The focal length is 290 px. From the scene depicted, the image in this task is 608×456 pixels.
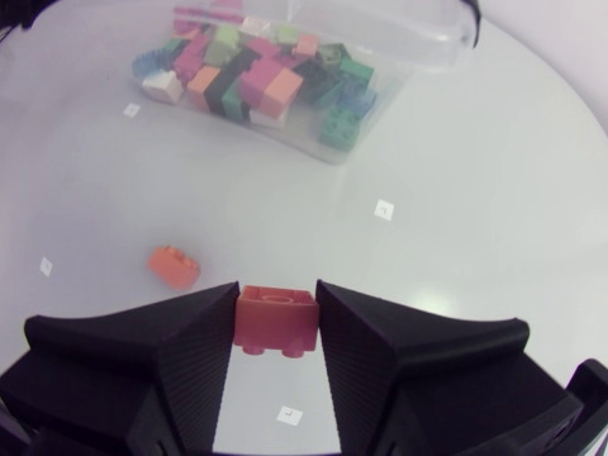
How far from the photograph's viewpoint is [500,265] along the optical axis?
244 mm

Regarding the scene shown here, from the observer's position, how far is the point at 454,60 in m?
0.086

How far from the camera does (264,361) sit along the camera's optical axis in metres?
0.212

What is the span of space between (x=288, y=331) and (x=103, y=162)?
0.267 meters

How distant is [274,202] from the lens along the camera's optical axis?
0.242 m

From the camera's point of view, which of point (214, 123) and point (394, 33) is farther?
point (214, 123)

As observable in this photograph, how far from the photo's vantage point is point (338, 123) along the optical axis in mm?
184

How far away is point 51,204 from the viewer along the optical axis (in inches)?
8.89

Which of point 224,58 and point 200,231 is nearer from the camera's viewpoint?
point 224,58

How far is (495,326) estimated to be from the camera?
0.048 m

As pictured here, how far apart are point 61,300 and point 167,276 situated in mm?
147

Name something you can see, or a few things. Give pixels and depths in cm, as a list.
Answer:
- table (495, 189): 26.2 cm
- red-orange duplo brick (276, 324): 9.7 cm

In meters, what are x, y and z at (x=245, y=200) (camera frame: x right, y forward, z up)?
(-0.050, 0.241, 0.023)

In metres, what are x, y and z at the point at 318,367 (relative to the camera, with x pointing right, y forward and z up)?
(0.013, 0.214, -0.113)

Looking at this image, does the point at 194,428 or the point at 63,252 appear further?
the point at 63,252

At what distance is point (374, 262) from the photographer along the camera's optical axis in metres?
0.236

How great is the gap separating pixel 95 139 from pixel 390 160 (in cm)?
31.3

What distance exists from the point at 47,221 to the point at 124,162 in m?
0.118
